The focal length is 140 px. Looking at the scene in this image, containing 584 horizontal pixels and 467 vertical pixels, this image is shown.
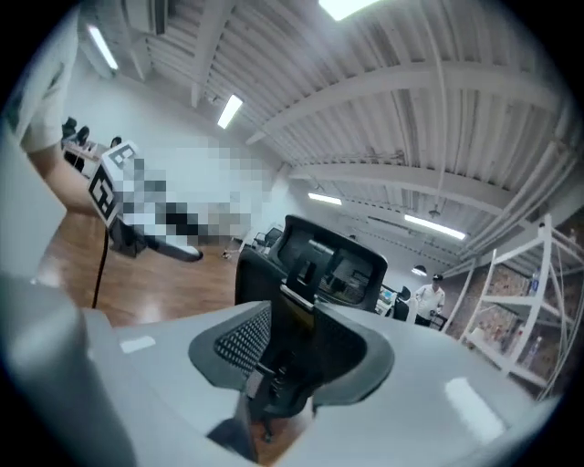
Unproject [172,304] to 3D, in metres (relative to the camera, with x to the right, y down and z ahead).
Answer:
(-1.237, 0.724, 1.048)

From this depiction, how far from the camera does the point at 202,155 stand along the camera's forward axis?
2746 mm

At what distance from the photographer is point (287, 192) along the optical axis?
458.2 cm

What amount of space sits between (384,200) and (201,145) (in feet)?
16.086

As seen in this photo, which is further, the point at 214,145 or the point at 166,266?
the point at 214,145

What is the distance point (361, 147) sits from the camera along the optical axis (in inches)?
82.40

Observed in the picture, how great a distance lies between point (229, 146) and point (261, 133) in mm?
1006

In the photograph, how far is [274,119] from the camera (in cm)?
222.4

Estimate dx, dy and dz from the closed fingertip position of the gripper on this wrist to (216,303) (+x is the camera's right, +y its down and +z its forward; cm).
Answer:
(-93.4, 81.0, 136.5)

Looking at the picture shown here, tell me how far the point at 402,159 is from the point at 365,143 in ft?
2.239

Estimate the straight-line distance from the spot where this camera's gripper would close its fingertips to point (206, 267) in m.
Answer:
2.494

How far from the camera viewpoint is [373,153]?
206.8cm

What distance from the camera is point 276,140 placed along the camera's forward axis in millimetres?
3195

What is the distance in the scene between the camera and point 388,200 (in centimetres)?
317.6

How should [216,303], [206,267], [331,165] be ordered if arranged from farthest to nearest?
[331,165] > [206,267] > [216,303]

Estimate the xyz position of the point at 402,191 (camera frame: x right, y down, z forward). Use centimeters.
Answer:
(242.9, -91.9, 251.5)

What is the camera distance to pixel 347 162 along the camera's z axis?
108.49 inches

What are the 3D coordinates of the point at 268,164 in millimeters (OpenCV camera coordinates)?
(-730, -2071, 3861)

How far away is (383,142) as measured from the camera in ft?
5.629

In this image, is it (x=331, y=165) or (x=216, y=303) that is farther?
(x=331, y=165)

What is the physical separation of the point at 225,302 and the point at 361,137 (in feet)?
10.550

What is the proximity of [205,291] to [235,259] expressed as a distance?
1.532m

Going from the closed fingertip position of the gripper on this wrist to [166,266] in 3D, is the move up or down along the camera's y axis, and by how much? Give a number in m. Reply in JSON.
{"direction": "down", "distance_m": 0.406}

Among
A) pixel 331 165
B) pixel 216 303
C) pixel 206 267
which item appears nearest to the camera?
pixel 216 303

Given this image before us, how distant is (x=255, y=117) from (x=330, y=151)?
1.884 metres

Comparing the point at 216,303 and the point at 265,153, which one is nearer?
the point at 216,303

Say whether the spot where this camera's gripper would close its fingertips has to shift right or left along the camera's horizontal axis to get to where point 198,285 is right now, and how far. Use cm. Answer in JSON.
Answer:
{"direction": "left", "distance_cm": 125.2}
